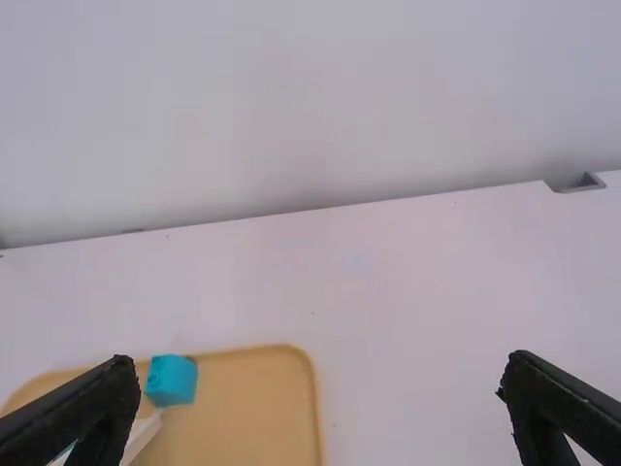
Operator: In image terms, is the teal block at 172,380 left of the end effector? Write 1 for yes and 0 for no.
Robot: 1
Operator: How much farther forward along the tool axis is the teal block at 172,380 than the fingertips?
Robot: About 15.4 cm
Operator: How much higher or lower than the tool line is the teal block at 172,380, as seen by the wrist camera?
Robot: 16.7 cm down
